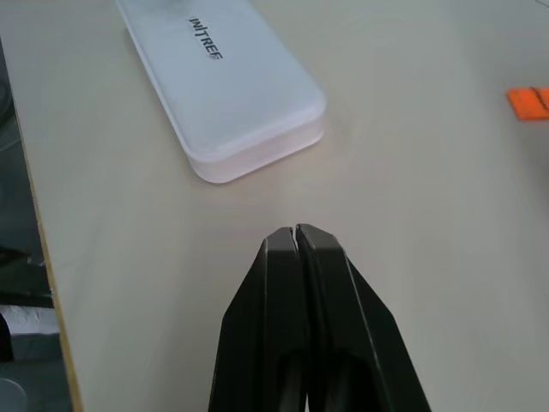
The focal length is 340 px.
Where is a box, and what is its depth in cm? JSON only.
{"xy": [225, 81], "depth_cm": 16.1}
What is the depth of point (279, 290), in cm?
6.4
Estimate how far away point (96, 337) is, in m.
0.133
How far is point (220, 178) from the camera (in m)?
0.157
